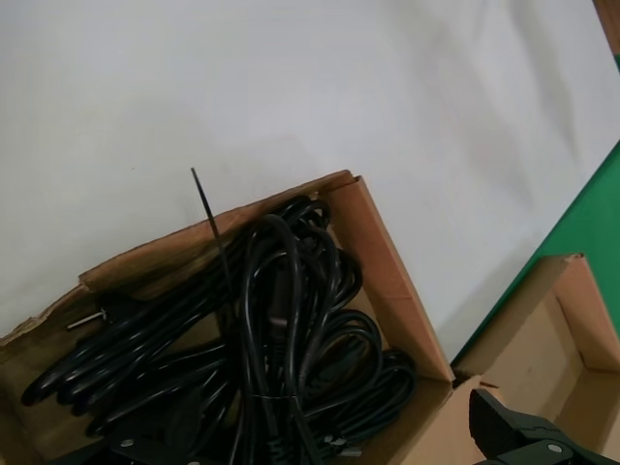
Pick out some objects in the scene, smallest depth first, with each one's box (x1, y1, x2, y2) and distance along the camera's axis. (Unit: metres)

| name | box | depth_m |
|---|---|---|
| cardboard box | [0, 171, 453, 465] | 0.196 |
| black power cable | [22, 197, 416, 465] | 0.215 |
| cardboard box | [456, 256, 620, 461] | 0.483 |

